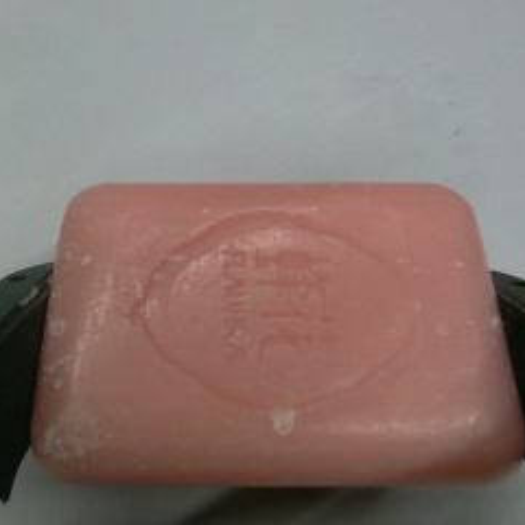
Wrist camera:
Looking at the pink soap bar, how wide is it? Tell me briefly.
About 47 mm across.

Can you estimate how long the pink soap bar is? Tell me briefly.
That's around 71 mm.

